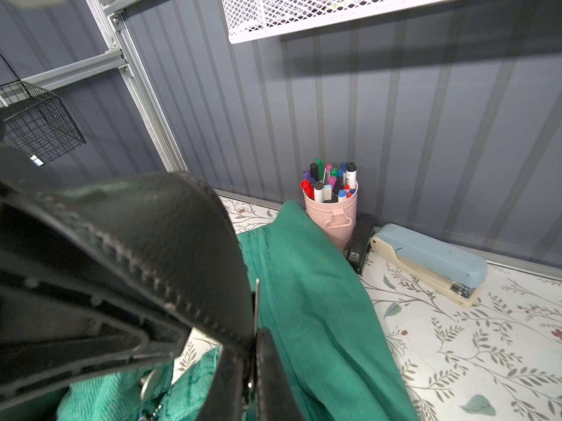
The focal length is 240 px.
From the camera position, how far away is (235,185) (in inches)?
26.87

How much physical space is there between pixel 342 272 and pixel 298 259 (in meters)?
0.08

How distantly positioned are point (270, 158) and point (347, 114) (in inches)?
7.89

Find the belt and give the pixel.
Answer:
[151, 234]

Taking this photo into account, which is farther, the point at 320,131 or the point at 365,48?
the point at 320,131

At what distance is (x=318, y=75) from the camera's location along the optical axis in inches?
15.82

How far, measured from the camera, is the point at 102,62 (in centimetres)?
50.2

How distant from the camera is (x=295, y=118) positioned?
466mm

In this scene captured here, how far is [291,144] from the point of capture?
1.667 feet

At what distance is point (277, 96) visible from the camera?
0.46 metres

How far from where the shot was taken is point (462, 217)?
438mm

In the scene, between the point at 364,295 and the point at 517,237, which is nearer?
the point at 364,295

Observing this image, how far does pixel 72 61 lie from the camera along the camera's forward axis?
1.527ft

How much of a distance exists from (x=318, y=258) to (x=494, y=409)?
24.6cm

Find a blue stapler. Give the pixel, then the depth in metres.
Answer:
(432, 262), 0.377 metres

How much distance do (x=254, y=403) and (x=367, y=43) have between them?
1.354ft

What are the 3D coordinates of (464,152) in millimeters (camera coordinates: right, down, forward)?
(264, -80, 378)

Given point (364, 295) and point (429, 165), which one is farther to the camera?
point (429, 165)

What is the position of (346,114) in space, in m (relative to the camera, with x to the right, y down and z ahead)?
(0.110, -0.153, 0.419)
